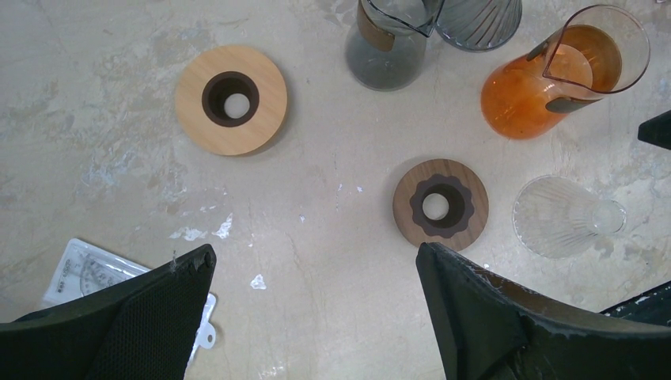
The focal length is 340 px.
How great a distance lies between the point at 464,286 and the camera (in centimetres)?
11.2

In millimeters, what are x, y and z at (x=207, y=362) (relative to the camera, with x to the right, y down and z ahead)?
(-145, 184, 367)

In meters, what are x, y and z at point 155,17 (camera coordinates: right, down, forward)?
(-0.216, -0.204, 0.392)

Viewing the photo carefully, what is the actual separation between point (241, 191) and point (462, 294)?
0.31 meters

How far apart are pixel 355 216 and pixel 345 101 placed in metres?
0.13

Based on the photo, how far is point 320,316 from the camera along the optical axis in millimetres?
372

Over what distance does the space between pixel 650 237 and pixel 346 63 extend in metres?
0.40

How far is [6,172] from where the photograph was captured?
0.38m

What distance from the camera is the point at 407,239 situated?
35.3 centimetres

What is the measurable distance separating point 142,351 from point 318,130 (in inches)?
12.41

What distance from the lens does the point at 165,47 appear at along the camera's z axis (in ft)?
1.28

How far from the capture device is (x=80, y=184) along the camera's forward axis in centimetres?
37.8

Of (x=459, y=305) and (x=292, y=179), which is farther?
(x=292, y=179)

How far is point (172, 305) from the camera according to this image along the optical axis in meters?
0.11

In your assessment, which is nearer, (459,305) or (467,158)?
(459,305)

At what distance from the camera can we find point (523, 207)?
0.38m

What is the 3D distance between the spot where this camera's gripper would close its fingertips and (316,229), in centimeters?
23.1

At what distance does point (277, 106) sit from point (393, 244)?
195 mm

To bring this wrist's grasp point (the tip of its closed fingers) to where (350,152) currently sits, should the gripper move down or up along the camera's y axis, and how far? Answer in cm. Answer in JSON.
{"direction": "up", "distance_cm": 7.1}

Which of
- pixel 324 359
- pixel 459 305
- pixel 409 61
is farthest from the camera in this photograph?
pixel 324 359

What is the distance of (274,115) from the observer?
35.9cm

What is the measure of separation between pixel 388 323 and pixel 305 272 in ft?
0.35

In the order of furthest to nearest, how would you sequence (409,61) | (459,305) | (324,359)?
(324,359) > (409,61) > (459,305)

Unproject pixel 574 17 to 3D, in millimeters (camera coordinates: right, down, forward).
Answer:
(191, -144, 274)

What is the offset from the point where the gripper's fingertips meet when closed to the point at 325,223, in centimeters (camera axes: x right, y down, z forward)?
(-0.9, 0.9, 23.0)

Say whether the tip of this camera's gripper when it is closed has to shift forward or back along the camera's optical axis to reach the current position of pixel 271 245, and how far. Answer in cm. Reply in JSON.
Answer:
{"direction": "forward", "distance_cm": 22.8}
